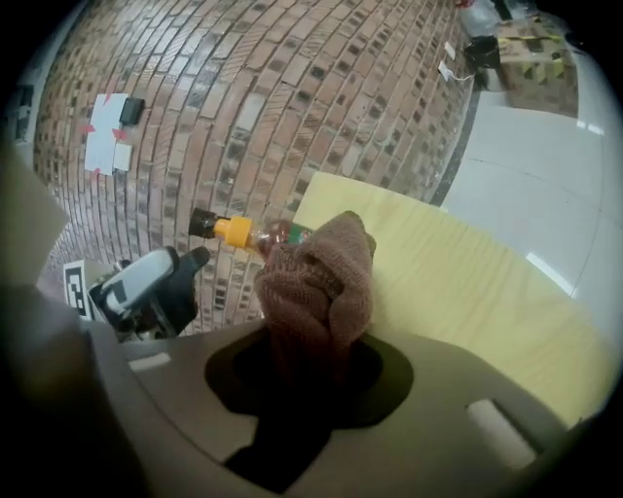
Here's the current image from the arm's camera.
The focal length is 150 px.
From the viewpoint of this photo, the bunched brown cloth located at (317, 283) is 7 cm away.
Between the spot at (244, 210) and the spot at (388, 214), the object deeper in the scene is the spot at (244, 210).
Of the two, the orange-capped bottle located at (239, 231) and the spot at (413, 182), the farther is the spot at (413, 182).
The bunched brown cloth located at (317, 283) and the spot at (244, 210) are 49 cm apart.
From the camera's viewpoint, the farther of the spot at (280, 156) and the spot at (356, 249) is the spot at (280, 156).
